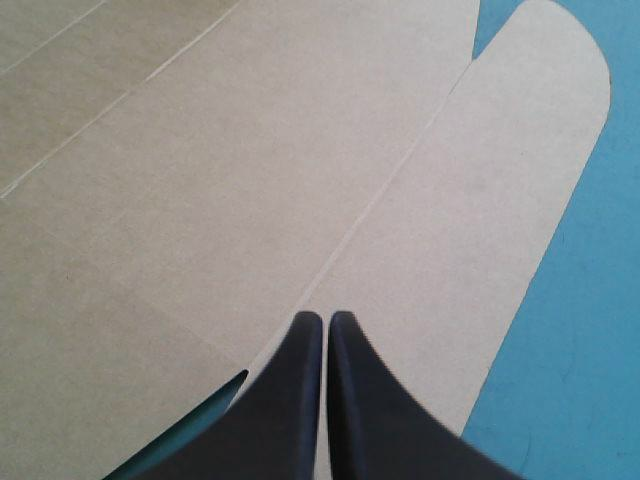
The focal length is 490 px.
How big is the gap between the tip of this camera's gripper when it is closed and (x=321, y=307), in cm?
14.5

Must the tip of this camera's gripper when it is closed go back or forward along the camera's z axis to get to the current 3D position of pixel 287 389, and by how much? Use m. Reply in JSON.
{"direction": "back", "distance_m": 0.039}

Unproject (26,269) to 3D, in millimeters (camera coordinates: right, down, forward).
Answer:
(-159, 29, 271)

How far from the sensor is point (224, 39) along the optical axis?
1.235 ft

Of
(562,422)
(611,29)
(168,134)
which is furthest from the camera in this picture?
(611,29)

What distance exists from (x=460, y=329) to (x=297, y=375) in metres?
0.194

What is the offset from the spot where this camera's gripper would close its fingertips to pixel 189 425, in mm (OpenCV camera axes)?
(-62, 66, 111)

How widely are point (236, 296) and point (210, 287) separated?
15 millimetres

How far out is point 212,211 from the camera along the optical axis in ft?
0.970

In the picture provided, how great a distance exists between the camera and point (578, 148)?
1.089 ft

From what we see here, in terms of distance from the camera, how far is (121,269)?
0.896 ft

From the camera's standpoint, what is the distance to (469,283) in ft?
0.910

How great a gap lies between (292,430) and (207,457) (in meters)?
0.013

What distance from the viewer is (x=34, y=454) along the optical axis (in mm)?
223

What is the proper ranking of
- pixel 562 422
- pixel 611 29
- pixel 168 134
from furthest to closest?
pixel 611 29 > pixel 168 134 > pixel 562 422

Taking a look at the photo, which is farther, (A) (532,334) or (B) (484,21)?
(B) (484,21)

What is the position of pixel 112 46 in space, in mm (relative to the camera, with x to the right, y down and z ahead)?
(-151, -125, 366)

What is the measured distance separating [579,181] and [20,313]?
0.334 m

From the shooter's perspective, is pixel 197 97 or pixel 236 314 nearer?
pixel 236 314

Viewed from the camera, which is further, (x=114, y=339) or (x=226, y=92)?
(x=226, y=92)

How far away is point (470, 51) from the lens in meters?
0.381

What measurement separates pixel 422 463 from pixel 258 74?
330 millimetres

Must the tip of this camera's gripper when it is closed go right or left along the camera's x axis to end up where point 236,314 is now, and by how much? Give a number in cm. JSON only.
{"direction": "left", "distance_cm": 4.5}

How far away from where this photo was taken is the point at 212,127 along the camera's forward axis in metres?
0.330

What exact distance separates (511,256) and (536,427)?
0.303ft

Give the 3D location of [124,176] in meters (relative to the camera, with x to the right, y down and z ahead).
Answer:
(-0.120, -0.025, 0.306)

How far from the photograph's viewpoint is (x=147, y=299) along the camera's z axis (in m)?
0.265
